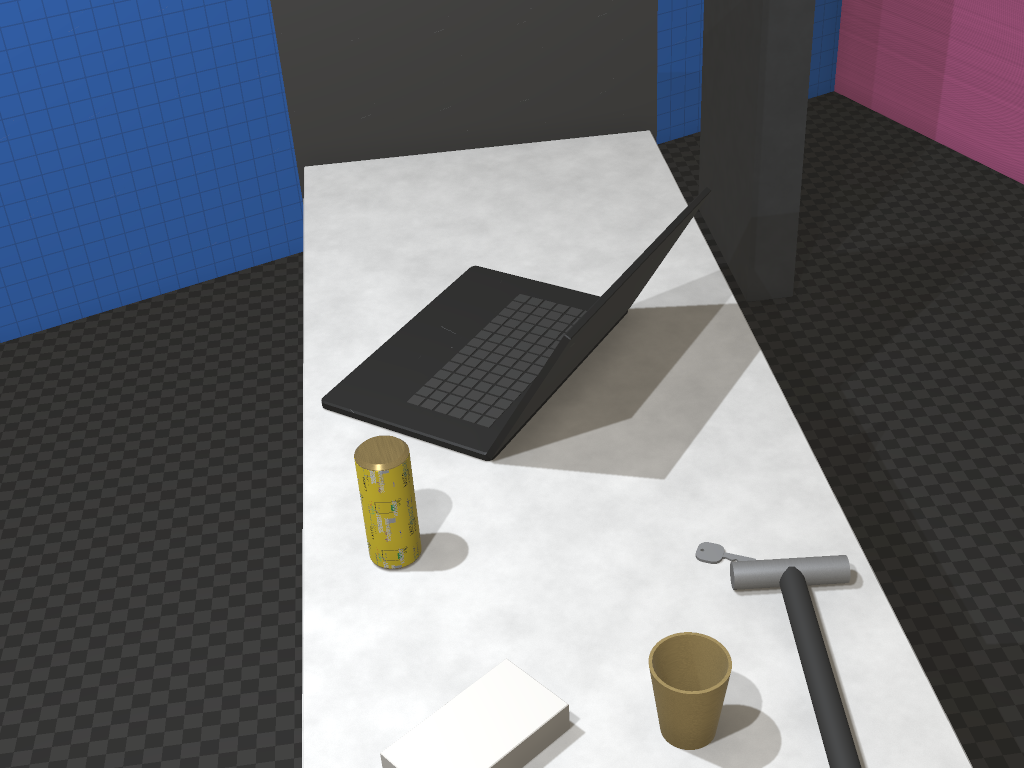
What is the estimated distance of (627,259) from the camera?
5.942ft

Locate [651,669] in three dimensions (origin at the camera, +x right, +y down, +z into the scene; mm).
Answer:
(115, 235, 1103)

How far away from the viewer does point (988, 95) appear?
12.686 ft

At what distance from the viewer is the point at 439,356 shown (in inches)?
63.87

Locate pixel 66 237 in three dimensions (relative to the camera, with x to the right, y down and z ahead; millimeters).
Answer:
(-1133, -373, 3407)

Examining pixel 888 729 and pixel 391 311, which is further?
pixel 391 311

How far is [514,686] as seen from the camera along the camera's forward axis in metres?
1.161

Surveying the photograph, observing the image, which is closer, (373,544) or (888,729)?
(888,729)

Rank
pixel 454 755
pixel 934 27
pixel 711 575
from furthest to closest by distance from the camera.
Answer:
pixel 934 27 > pixel 711 575 > pixel 454 755

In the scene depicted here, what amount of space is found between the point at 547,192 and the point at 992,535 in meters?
1.274

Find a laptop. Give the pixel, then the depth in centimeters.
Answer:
(490, 353), 162.2 centimeters

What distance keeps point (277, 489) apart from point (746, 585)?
179.1 cm

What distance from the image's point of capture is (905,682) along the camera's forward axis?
1182 millimetres

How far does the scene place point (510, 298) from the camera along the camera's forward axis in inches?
67.82

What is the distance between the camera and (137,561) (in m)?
2.742

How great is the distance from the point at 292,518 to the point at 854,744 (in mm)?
1874

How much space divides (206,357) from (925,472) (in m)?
1.737

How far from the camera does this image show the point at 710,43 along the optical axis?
11.403ft

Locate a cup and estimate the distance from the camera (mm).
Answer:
(689, 672), 1151 mm
